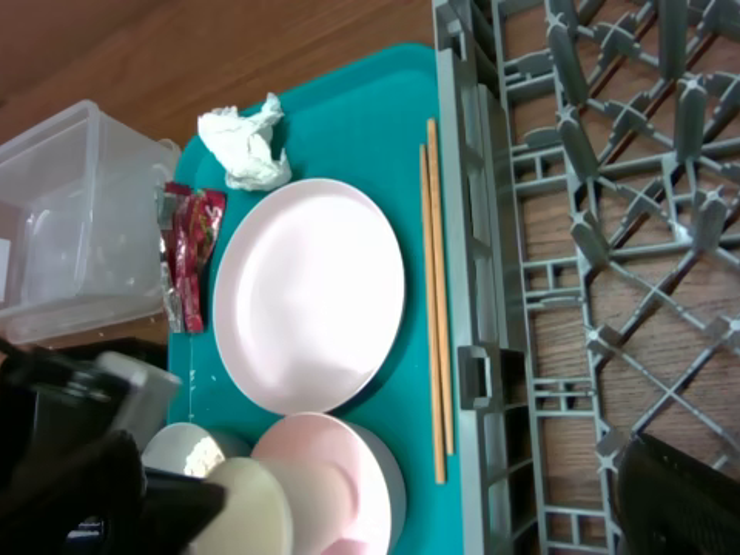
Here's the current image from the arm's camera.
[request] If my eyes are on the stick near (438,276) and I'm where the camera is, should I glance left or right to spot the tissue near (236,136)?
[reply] left
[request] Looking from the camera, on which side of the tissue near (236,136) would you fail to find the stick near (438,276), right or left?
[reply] left
